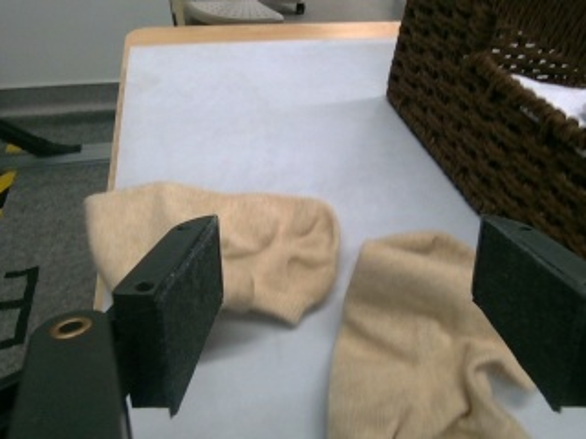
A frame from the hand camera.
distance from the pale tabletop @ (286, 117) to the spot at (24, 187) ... 112.1 centimeters.
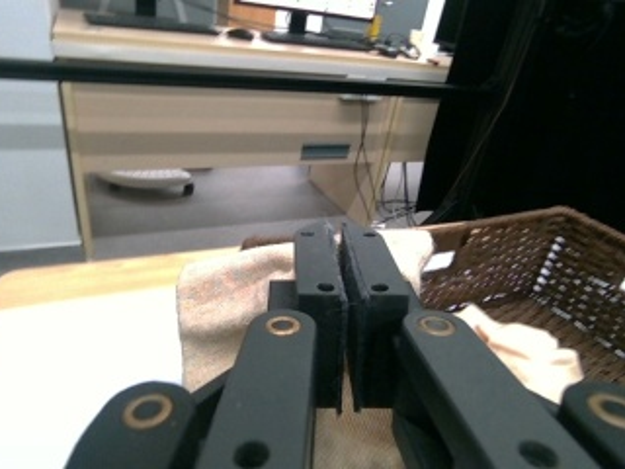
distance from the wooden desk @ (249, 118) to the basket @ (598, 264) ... 126.8 centimeters.
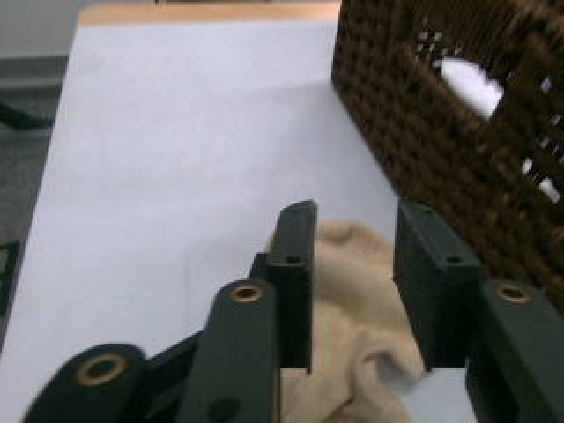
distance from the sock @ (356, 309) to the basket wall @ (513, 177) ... 8.7 centimeters.
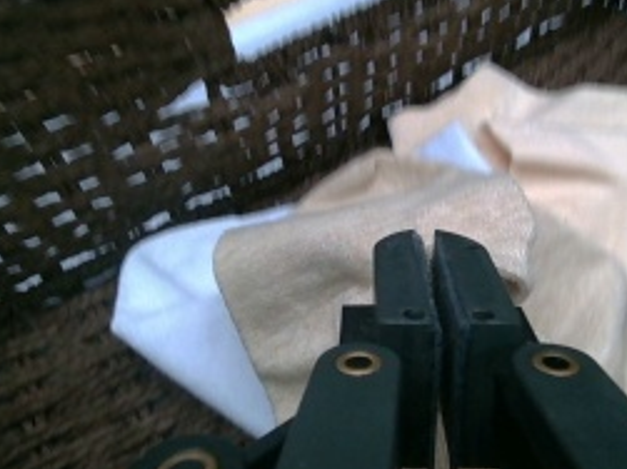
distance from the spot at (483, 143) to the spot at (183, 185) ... 11.6 centimeters.
